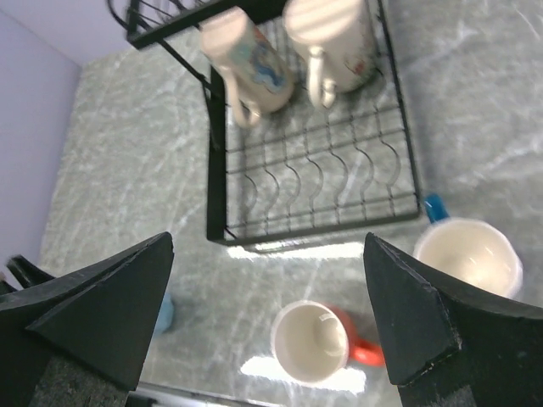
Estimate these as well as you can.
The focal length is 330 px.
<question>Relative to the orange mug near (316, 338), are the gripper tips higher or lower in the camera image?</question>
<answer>higher</answer>
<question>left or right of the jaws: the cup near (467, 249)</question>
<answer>right</answer>
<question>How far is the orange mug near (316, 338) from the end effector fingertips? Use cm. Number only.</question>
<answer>33.8</answer>
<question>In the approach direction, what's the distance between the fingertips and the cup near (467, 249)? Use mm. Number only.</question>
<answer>105</answer>
